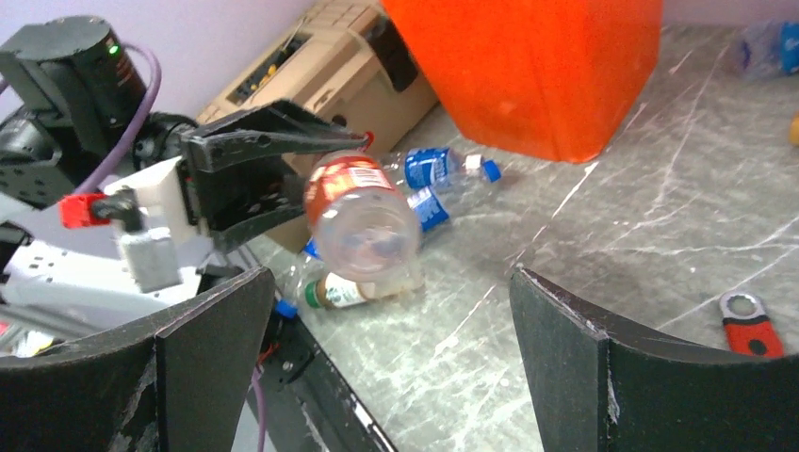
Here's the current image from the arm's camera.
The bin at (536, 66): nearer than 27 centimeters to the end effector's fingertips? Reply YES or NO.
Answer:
NO
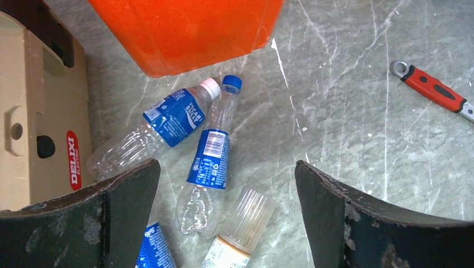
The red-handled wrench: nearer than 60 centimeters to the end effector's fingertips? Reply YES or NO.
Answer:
YES
